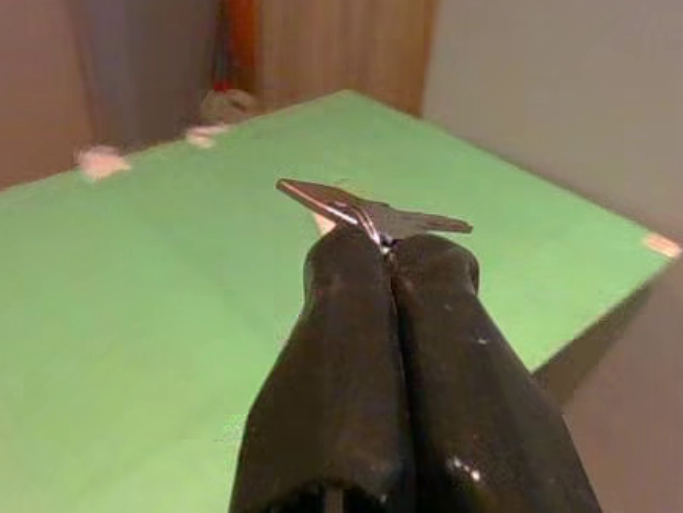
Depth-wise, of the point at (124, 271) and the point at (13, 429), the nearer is the point at (13, 429).
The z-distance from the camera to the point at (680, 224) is 56.9cm.
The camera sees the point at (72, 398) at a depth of 40.1cm.
